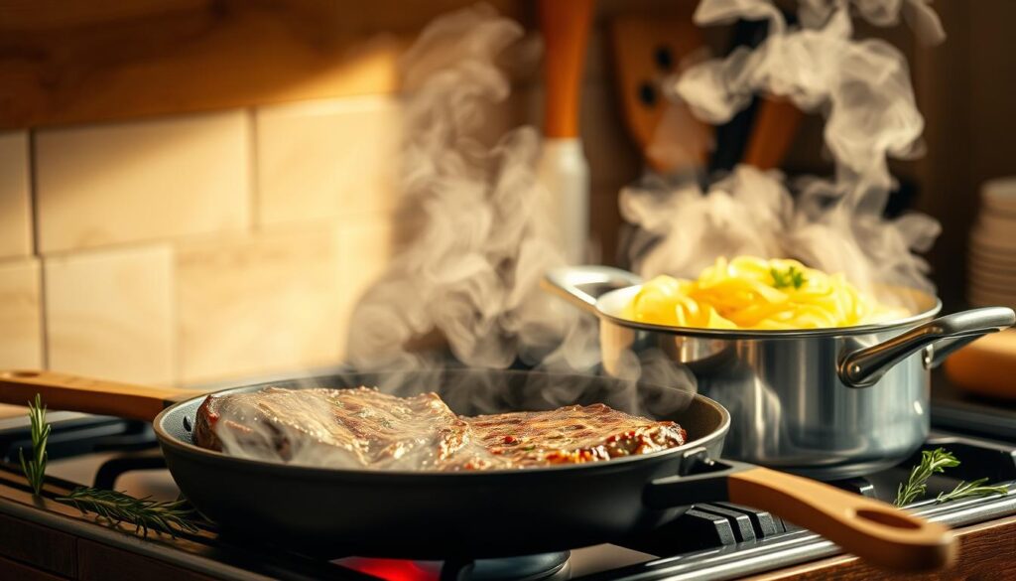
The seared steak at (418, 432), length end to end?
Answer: About 0.24 m.
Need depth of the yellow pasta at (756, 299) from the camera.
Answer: About 1.31 m.
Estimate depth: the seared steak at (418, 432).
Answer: About 1.14 m.
